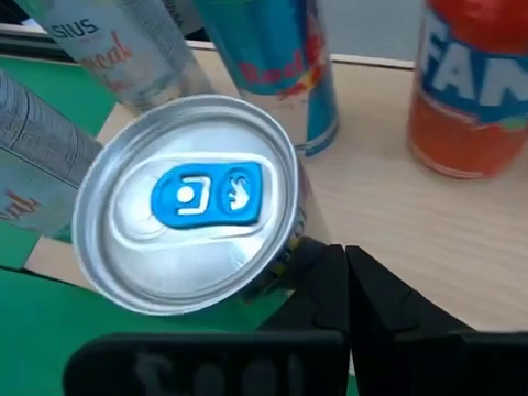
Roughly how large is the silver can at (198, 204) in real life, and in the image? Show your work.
Actual span ≈ 6.2 cm
Edges: (75, 246), (301, 171)
Span in pixels = sqrt((301 - 75)^2 + (246 - 171)^2) = 238 px
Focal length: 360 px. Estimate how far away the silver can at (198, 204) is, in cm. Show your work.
Distance = focal length * actual span / span in pixels = 360 * 6.2 / 238 = 9.4 cm
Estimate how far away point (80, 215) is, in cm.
9.7
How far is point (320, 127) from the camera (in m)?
0.206
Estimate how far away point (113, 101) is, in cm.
32.4
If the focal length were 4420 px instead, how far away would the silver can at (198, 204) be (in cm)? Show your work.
Distance = focal length * actual span / span in pixels = 4420 * 6.2 / 238 = 115.1 cm
